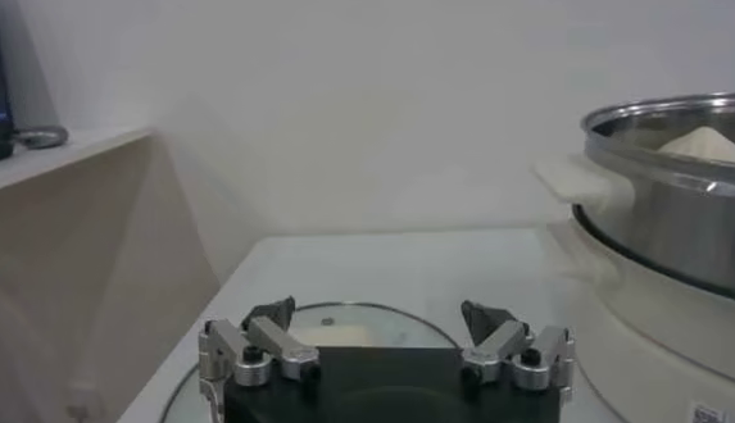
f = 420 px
the point at [540, 60] depth (from camera) (cm) = 60.7
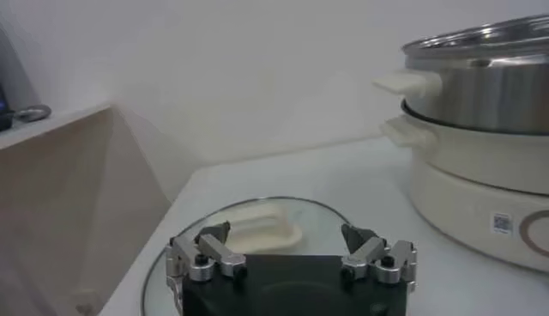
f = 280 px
the point at [316, 303] depth (from camera) (cm) = 12.4
